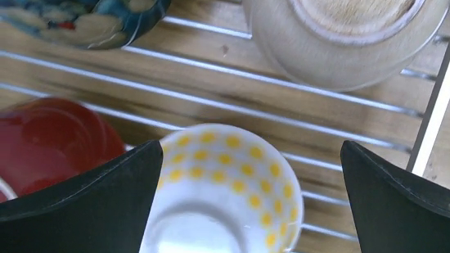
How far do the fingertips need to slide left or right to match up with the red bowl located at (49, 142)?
left: 12.1 centimetres
